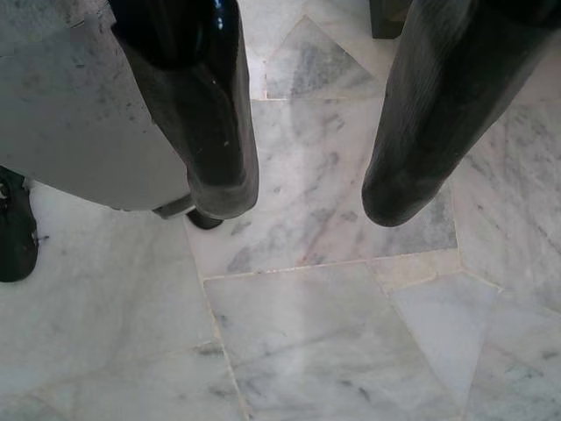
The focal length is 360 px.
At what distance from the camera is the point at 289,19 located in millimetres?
678

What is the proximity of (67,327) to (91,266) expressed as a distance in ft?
0.357

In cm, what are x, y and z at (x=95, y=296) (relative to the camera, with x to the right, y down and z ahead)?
(-31.1, 14.5, 58.9)

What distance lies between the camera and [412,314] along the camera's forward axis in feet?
2.058

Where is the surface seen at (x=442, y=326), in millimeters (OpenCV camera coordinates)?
(278, 206, 623)

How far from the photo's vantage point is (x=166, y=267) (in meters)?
0.591

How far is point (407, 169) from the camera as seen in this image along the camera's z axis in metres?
0.079

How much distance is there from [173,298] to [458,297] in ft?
1.608

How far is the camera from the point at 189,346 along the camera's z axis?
0.582 meters

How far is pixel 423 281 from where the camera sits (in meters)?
0.629

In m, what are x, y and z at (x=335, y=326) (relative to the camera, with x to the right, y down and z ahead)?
(0.088, 0.201, 0.611)

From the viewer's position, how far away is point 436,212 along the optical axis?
2.086 ft

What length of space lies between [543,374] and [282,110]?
25.30 inches

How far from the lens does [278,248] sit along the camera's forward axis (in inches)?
24.74

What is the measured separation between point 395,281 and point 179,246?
1.246 ft

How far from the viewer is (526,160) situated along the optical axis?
0.640 metres

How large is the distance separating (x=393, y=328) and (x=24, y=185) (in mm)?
674

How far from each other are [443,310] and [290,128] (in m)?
0.426
